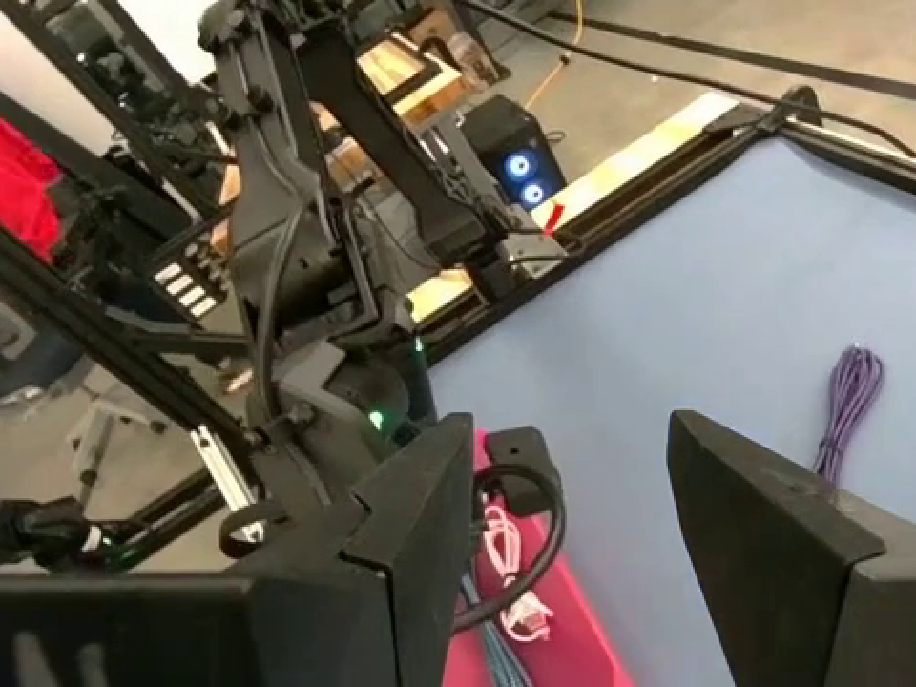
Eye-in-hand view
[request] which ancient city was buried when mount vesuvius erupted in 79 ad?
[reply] pompeii
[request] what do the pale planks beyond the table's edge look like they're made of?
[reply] light wood
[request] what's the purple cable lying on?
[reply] a light blue tabletop
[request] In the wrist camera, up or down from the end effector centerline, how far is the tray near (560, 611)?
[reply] Down: 28.7 cm
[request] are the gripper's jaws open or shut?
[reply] the jaws are open, with nothing between them.
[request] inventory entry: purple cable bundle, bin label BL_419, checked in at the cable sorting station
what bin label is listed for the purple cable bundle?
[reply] the bin label listed is BL_419.
